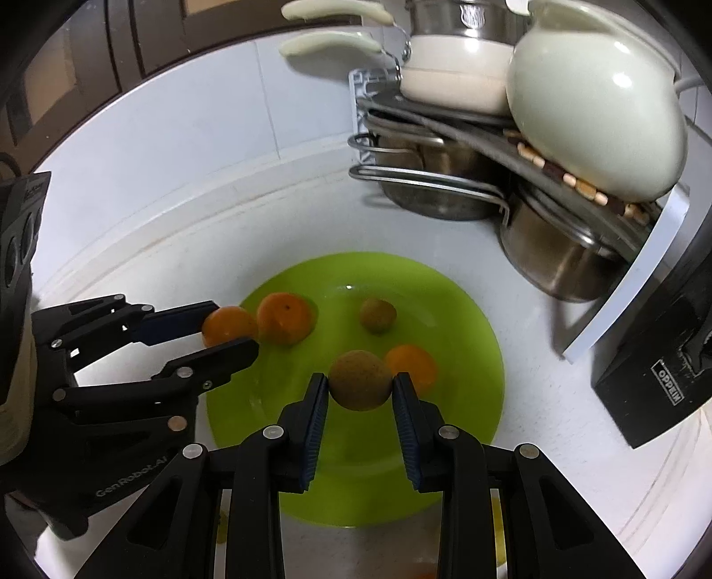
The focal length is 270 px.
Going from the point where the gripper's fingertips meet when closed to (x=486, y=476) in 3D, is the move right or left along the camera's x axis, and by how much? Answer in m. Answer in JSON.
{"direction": "right", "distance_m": 0.030}

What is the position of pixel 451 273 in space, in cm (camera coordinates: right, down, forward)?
(8.9, -3.2, 25.8)

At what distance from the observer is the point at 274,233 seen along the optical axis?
12.57 inches

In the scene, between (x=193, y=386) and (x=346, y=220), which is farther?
(x=346, y=220)

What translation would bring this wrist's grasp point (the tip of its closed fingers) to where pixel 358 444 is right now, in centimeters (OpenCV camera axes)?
(-0.2, 5.5, 3.5)

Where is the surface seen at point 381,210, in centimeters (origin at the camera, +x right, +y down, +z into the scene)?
(2.6, -12.0, 33.1)

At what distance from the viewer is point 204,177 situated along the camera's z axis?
0.33 m

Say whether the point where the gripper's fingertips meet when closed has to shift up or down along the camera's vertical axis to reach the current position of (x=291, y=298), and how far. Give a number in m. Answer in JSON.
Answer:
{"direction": "up", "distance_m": 0.042}

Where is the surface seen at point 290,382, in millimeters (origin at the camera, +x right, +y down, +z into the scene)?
(-52, 57, 195)

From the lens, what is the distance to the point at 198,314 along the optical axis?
142mm

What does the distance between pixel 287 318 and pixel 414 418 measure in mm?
135

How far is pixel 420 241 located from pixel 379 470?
23.0 centimetres

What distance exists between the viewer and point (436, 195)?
28.0 cm

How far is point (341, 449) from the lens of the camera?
16.3cm

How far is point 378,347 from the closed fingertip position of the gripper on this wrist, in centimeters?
8.1

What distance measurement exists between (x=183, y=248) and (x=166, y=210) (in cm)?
7.6

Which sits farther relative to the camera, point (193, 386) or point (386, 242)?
point (386, 242)

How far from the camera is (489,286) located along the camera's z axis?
0.804 ft

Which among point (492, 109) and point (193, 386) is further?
point (492, 109)

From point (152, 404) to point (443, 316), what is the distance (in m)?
0.20

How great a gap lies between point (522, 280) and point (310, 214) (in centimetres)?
26.4

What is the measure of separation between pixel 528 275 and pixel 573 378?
0.370 feet

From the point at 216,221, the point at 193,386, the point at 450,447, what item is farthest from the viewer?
the point at 216,221

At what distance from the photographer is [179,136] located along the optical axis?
266mm

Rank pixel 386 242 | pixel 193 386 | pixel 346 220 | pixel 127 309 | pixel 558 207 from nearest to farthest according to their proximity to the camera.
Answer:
pixel 193 386 < pixel 127 309 < pixel 558 207 < pixel 386 242 < pixel 346 220

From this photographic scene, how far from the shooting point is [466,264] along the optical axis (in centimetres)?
26.4

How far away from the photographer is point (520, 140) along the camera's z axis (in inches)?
6.35
